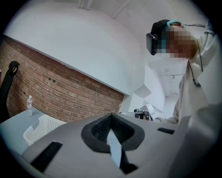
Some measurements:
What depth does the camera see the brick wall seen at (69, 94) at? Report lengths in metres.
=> 0.535
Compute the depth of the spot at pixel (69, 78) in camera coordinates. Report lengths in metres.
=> 0.534
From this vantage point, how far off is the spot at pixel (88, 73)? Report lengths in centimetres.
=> 53.3
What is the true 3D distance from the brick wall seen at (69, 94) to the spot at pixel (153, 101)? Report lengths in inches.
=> 87.7
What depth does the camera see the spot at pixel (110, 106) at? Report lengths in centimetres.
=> 83.0
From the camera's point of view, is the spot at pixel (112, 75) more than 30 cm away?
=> Yes
